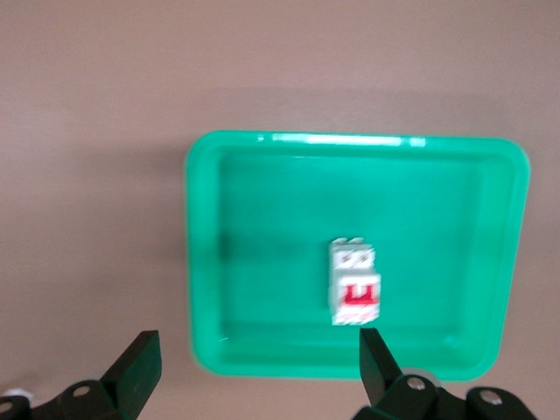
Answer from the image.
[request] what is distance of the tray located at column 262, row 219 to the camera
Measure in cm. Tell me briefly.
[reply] The tray located at column 262, row 219 sits about 36 cm away.
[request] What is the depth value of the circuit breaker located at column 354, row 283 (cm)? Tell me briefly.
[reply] Its depth is about 31 cm.
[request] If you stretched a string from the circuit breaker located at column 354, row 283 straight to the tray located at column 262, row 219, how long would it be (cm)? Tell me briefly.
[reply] Somewhere around 12 cm.
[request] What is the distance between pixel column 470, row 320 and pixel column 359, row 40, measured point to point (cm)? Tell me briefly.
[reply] Somewhere around 32 cm.
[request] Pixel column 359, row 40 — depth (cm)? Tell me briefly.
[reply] It's 32 cm away.
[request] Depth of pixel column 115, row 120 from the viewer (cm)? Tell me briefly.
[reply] Estimated at 34 cm.
